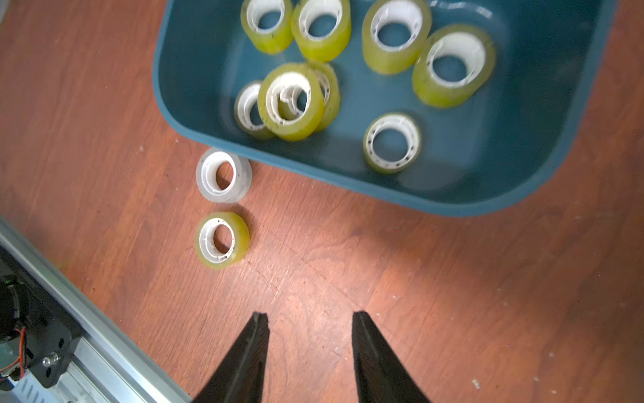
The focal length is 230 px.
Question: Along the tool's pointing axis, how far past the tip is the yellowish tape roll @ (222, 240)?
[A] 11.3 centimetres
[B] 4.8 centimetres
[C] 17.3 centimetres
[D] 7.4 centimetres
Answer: A

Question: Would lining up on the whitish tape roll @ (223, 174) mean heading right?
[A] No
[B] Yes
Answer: A

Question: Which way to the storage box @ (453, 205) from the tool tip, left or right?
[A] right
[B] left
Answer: A

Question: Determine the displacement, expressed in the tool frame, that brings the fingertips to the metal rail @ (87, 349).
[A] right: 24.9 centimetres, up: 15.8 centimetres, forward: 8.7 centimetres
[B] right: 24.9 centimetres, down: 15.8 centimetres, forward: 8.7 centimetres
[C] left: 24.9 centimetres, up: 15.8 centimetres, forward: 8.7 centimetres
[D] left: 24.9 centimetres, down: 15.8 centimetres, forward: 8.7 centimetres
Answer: D

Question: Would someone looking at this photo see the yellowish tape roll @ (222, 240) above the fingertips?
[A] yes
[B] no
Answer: A

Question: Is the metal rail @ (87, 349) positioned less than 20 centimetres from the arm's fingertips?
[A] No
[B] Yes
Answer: A

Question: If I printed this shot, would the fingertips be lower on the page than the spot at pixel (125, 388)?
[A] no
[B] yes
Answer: A

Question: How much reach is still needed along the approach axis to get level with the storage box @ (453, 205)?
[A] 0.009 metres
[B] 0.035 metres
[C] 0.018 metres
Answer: B

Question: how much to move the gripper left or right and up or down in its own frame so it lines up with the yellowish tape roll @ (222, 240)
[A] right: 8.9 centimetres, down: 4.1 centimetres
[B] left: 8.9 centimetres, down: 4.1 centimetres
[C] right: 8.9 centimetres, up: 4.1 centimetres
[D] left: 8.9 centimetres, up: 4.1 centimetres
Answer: B

